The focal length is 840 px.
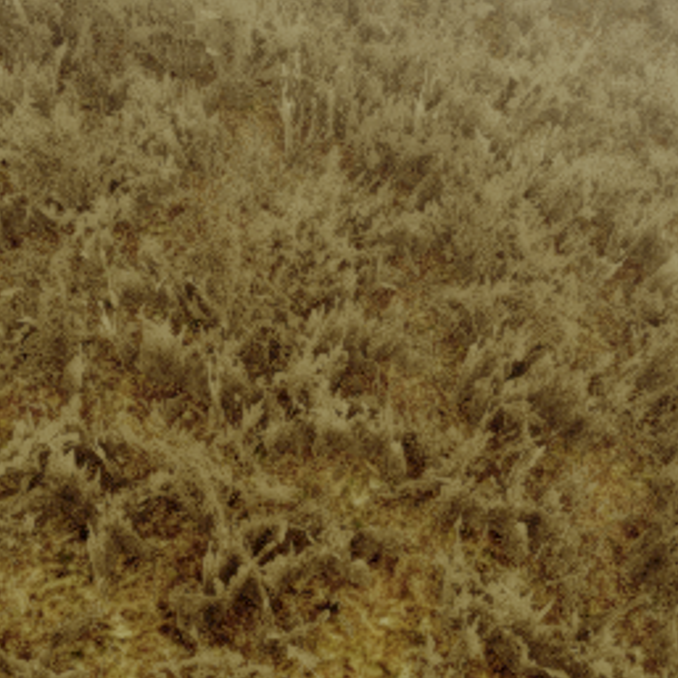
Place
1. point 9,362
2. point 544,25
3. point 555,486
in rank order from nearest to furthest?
point 9,362
point 555,486
point 544,25

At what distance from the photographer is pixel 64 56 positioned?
428 cm

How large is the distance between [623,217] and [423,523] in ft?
5.86

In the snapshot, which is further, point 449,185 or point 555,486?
point 449,185

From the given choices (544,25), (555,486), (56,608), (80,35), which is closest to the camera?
(56,608)

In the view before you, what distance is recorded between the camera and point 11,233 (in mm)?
3820

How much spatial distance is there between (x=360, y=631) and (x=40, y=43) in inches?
124

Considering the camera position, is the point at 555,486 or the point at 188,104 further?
the point at 188,104

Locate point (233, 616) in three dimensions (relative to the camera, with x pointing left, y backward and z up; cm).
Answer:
(36, -310, -95)

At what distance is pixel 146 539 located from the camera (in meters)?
2.94

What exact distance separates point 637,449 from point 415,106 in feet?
6.97

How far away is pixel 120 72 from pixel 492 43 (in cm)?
236

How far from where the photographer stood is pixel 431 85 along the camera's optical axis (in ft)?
13.2

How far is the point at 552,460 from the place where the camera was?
144 inches

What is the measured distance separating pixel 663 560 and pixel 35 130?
303 cm

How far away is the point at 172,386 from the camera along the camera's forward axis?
11.6 feet

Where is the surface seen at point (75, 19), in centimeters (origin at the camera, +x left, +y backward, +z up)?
(128, -411, 158)

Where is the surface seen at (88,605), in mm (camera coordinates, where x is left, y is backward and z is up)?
(840, -3049, -890)

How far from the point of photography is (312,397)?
338 centimetres

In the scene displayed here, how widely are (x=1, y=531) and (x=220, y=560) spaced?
31.5 inches

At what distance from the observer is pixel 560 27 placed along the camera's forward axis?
534cm

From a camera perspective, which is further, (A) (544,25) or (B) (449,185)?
(A) (544,25)

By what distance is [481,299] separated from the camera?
11.5 ft
